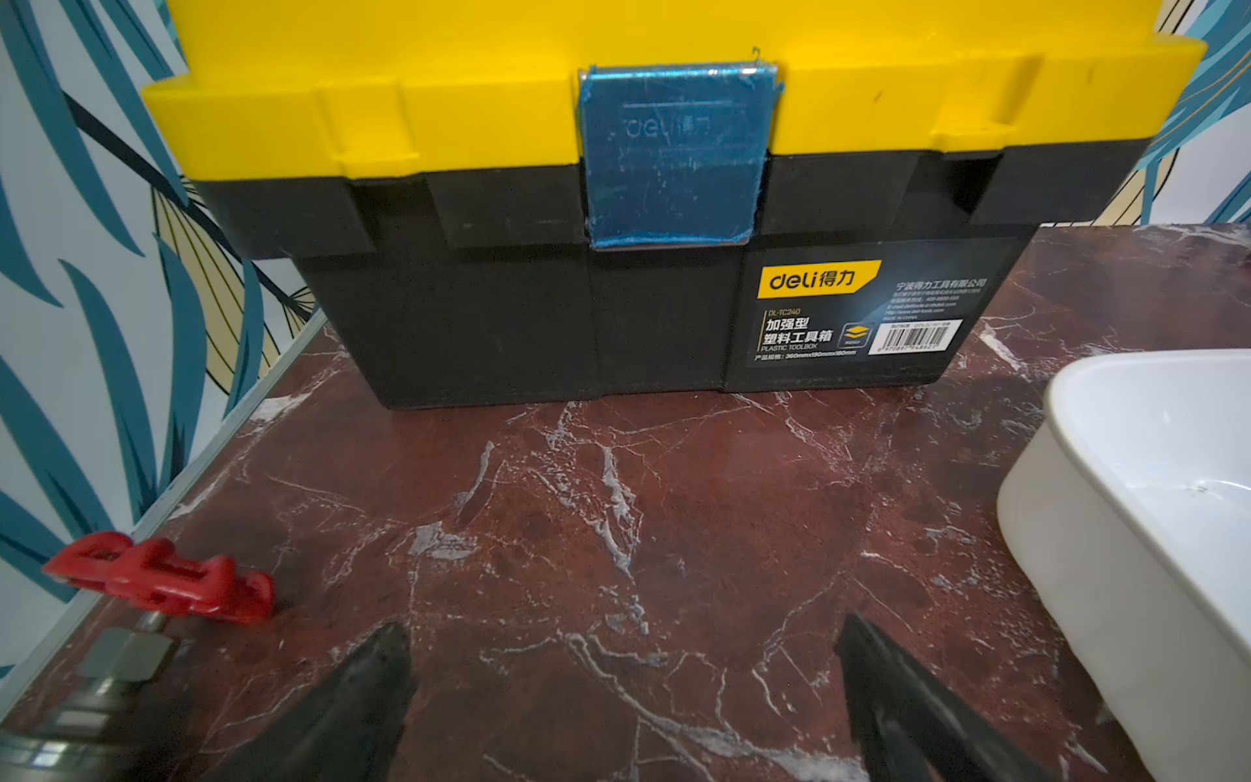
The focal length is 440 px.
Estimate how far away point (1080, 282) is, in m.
0.33
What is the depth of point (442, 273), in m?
0.19
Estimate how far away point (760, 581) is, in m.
0.19
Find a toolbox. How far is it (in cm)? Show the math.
Position in the image: (571, 199)
Edges: (206, 203), (1104, 203)
Size in pixels = 1104 − 206 = 898 px
Physical size ≈ 33.6 cm
Distance = focal length × physical size ÷ size in pixels = 440 × 33.6 ÷ 898 = 16.5 cm
